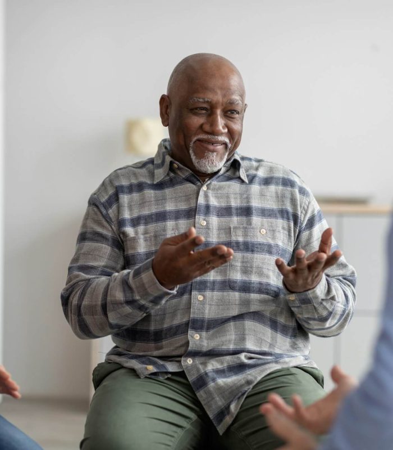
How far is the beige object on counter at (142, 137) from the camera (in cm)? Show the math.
Opposite edges: (124, 136), (164, 136)
Physical span ≈ 21.1 cm
Span in the image = 164 − 124 = 40 px
Focal length ≈ 670 px
Depth = focal length × physical span ÷ span in the image = 670 × 21.1 ÷ 40 = 353.4 cm
